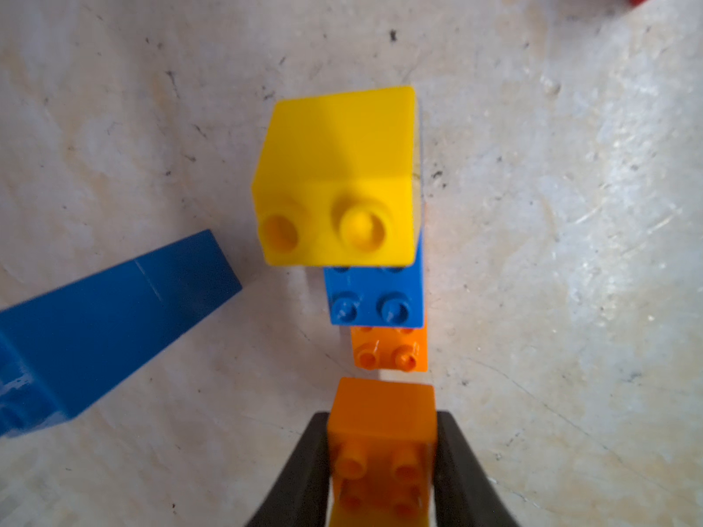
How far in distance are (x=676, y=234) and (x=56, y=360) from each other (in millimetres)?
198

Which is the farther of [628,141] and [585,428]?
[585,428]

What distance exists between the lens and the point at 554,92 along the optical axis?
91 millimetres

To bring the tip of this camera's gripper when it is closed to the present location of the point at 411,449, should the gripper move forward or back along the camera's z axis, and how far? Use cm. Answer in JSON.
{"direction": "back", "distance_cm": 1.9}

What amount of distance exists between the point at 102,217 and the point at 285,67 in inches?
4.74

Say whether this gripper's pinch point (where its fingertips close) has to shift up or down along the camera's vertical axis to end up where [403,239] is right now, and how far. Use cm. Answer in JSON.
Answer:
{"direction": "up", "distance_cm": 5.3}

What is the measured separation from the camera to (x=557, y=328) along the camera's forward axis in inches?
4.65

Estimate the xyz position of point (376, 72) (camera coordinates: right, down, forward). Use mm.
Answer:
(9, -64, 104)

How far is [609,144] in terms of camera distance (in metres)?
0.09

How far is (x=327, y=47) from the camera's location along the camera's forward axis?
0.10 metres

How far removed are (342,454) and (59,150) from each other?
0.595 ft

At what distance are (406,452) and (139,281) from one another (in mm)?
103

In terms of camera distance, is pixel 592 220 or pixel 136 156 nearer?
pixel 592 220

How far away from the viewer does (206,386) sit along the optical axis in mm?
187

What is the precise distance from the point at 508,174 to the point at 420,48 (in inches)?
2.01

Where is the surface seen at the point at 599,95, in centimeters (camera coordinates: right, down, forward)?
(8.1, -5.1, 8.8)

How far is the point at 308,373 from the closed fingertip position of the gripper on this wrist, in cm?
7.5

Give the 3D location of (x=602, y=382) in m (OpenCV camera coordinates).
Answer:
(0.111, 0.049, 0.121)

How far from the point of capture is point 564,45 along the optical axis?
0.09m

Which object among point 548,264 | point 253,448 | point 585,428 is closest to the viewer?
point 548,264

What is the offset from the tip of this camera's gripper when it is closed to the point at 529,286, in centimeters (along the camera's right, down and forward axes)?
(6.4, -4.1, 2.0)

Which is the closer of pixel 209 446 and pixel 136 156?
pixel 136 156

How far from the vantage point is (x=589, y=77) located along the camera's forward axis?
0.09m

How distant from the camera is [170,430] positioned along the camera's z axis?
0.692 feet

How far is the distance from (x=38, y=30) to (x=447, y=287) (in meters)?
0.20

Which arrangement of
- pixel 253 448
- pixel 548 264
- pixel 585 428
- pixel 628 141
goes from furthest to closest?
pixel 253 448, pixel 585 428, pixel 548 264, pixel 628 141

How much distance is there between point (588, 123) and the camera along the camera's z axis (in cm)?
9.1
